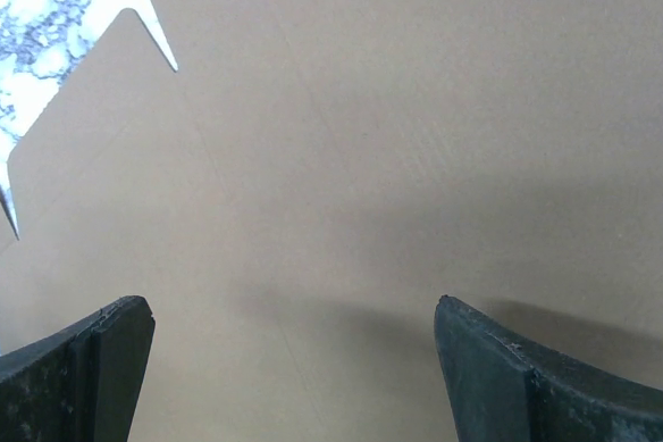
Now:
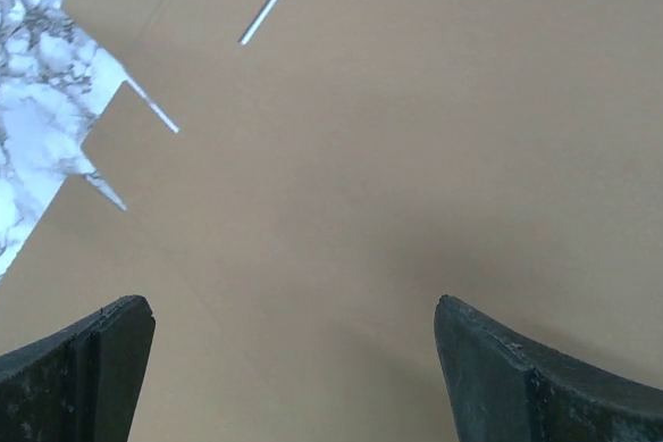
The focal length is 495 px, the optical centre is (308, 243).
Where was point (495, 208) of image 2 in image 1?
[361, 83]
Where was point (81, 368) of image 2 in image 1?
on the gripper
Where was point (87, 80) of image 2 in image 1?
[12, 108]
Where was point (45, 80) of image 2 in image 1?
out of view
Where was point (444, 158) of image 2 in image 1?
[303, 52]
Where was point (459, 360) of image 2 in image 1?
on the gripper
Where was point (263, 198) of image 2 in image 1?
[163, 159]
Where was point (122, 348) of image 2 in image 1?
on the gripper
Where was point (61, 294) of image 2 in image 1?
[32, 315]
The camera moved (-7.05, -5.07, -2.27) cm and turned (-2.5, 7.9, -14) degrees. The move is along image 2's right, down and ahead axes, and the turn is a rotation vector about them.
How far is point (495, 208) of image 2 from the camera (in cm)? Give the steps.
Match in image 1: (361, 83)
Lens distortion: small
Corrected for the turn = (361, 83) rotated by (2.5, -7.9, 14) degrees = (333, 70)
Parallax in x = 333 - 495 = -162 px
Pixels from centre = 333 - 308 = 25 px
Depth = (focal length * move right - pixels from centre * move ahead) / parallax = (495 * (-7.05) - 25 * (-2.27)) / (-162) = (-3489.75 - (-56.75)) / (-162) = -3433 / (-162) = 21.2 cm
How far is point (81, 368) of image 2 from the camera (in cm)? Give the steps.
Match in image 1: it moves with the camera, so can't triangulate
Estimated depth ~ 10.3 cm
